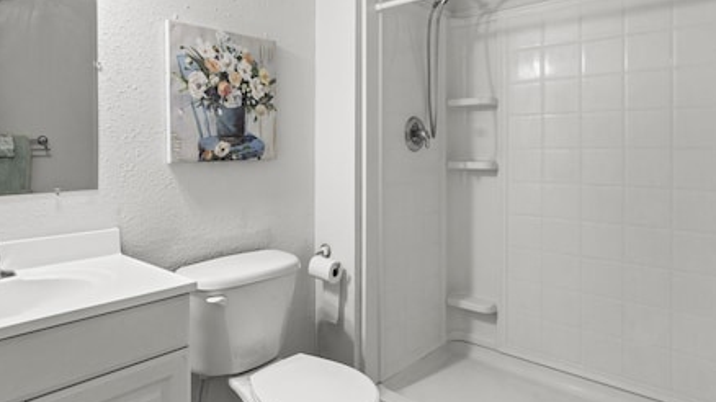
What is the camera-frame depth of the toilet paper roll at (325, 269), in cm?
215.6
